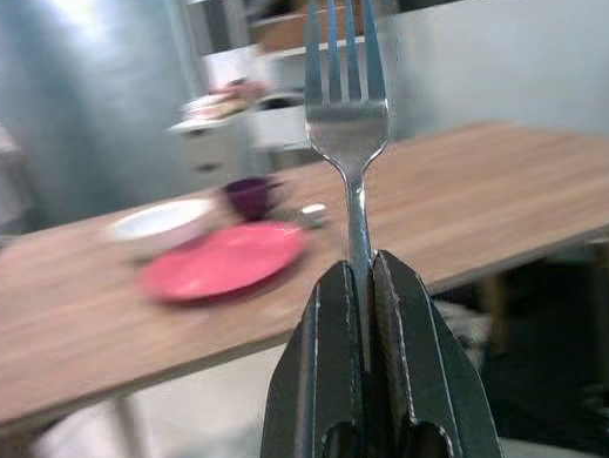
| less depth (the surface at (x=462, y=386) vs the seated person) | No seated person in this image. |
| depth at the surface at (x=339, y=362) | 72 millimetres. |
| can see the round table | No. |
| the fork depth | 131 millimetres. |
